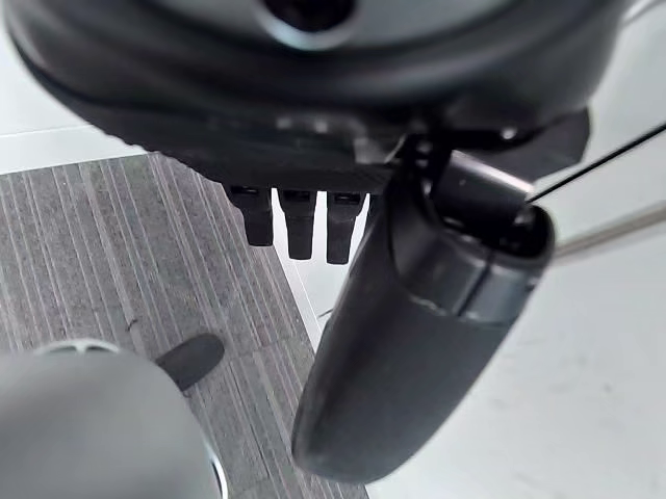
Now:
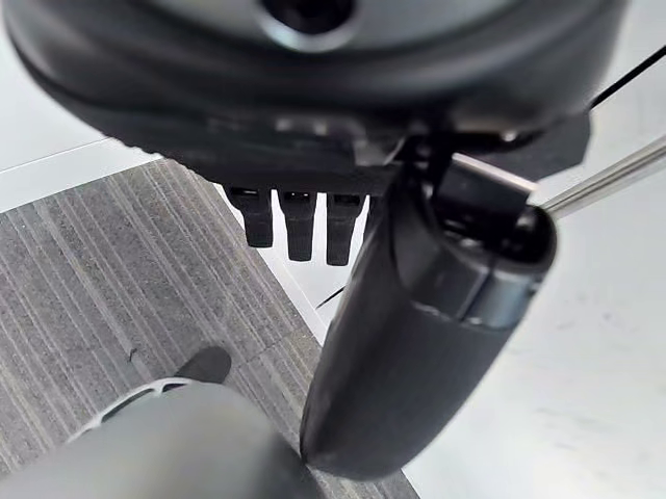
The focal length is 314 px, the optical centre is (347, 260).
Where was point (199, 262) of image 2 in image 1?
[217, 249]
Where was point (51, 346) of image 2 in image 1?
[59, 300]
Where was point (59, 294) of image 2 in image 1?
[80, 253]
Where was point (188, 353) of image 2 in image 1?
[185, 335]
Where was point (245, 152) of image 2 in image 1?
on the gripper
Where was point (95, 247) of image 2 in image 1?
[123, 216]
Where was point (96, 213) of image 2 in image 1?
[133, 185]
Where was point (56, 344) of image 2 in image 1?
[64, 299]
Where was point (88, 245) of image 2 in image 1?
[118, 213]
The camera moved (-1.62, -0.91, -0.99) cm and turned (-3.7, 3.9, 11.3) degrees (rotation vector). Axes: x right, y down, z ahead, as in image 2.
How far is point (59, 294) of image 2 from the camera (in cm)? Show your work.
Same point in image 1: (80, 253)
Lens distortion: small
Corrected for the turn = (80, 253) rotated by (3.7, -3.9, -11.3) degrees = (44, 290)
Parallax in x = 44 - 59 = -15 px
Pixels from centre = 44 - 347 = -303 px
Depth = (focal length * move right - pixels from centre * move ahead) / parallax = (314 * (-1.62) - (-303) * (-0.99)) / (-15) = (-508.68 - 299.97) / (-15) = -808.65 / (-15) = 53.9 cm
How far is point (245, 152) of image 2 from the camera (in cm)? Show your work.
Same point in image 1: it moves with the camera, so can't triangulate
Depth by eye: about 6.0 cm
